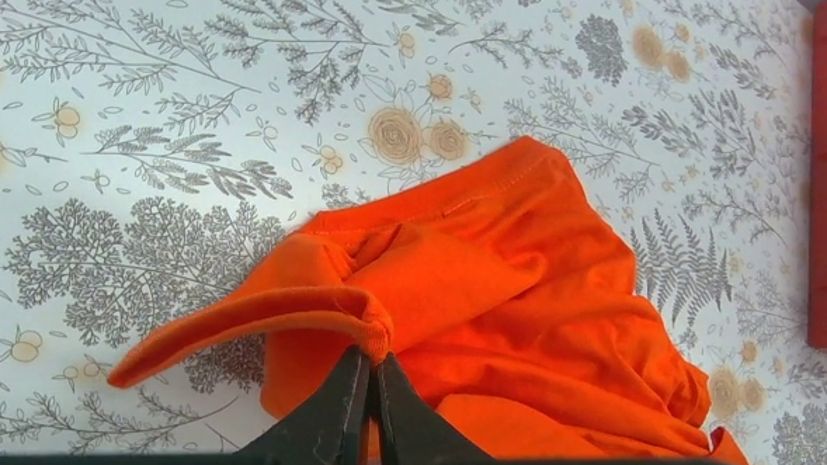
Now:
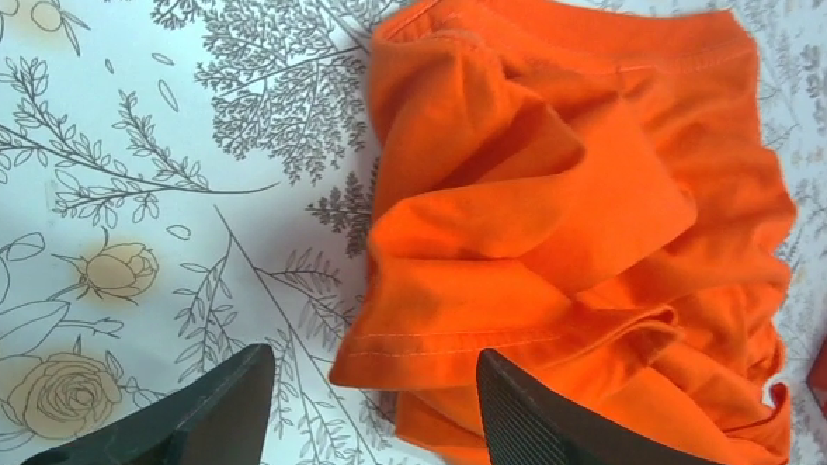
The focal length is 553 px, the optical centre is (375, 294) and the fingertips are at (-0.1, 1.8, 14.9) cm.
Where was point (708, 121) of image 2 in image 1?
[537, 207]
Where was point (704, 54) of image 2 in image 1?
[513, 171]
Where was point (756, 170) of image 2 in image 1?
[585, 231]
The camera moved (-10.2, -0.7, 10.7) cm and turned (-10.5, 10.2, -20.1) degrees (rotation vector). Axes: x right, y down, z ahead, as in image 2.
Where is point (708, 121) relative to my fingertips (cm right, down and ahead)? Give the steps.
Match in image 1: (537, 207)
Lens distortion: small
With the camera's turn undone = (537, 207) rotated by (10.5, -10.2, 20.1) degrees = (477, 152)
Parallax in x = 477 - 708 = -231 px
Pixels from centre = 477 - 375 = 102 px
Depth = (focal length * move right - pixels from centre * move ahead) / parallax = (553 * (-10.2) - 102 * 10.7) / (-231) = (-5640.6 - 1091.4) / (-231) = -6732 / (-231) = 29.1 cm
Right of the camera: about 17.8 cm
Down from the camera: about -9.2 cm
Offset = (right, down, depth) - fingertips = (17.8, -9.2, 29.1) - (-0.1, 1.8, 14.9) = (17.9, -11.0, 14.2) cm
If I closed now, would that point be between the fingertips? no
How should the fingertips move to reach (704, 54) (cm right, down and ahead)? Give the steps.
Match in image 1: (513, 171)
Lens distortion: small
With the camera's turn undone = (513, 171) rotated by (10.5, -10.2, 20.1) degrees = (470, 107)
Parallax in x = 470 - 704 = -234 px
Pixels from centre = 470 - 375 = 95 px
Depth = (focal length * move right - pixels from centre * move ahead) / parallax = (553 * (-10.2) - 95 * 10.7) / (-234) = (-5640.6 - 1016.5) / (-234) = -6657.1 / (-234) = 28.4 cm
Right of the camera: about 17.1 cm
Down from the camera: about -12.6 cm
Offset = (right, down, depth) - fingertips = (17.1, -12.6, 28.4) - (-0.1, 1.8, 14.9) = (17.2, -14.4, 13.5) cm
If I closed now, would that point be between the fingertips? no
